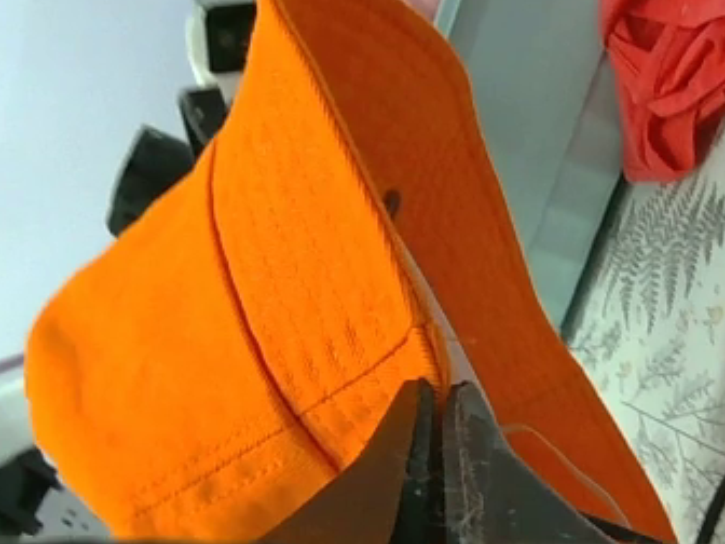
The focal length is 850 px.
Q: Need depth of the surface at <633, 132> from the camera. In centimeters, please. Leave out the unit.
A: 48.5
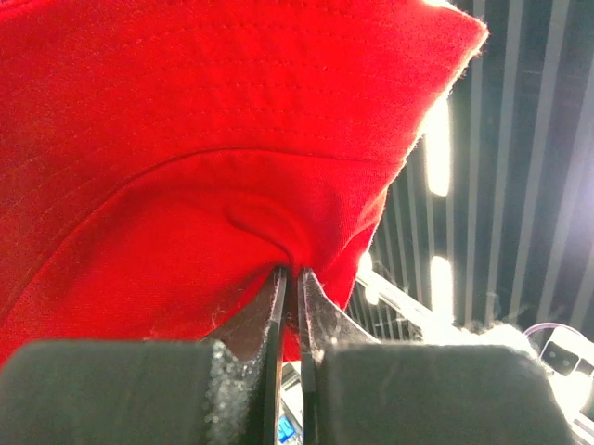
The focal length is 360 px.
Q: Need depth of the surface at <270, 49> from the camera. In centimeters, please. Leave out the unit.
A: 9.9
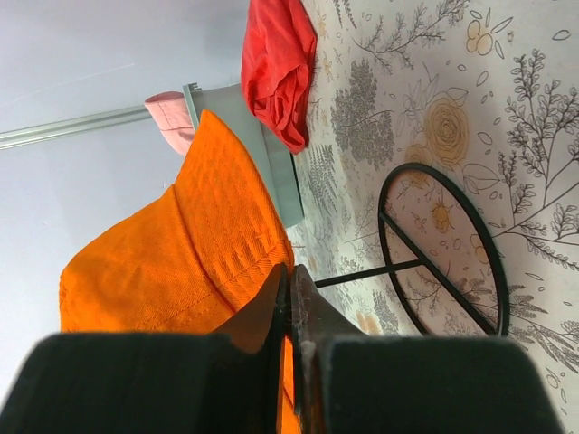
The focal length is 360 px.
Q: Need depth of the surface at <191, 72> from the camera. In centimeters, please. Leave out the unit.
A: 79.7
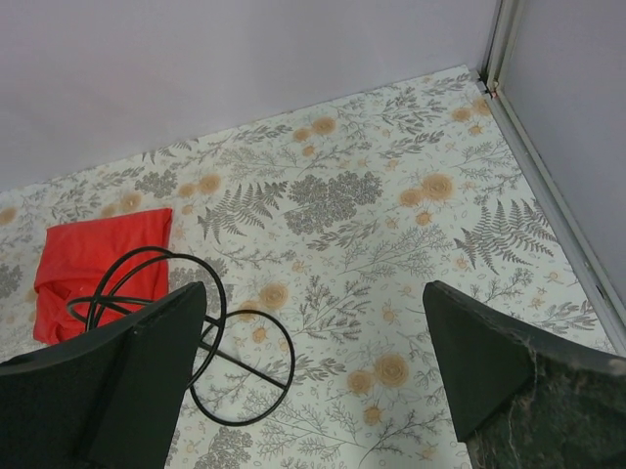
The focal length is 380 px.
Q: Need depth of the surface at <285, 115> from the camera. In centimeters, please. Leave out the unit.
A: 67.9
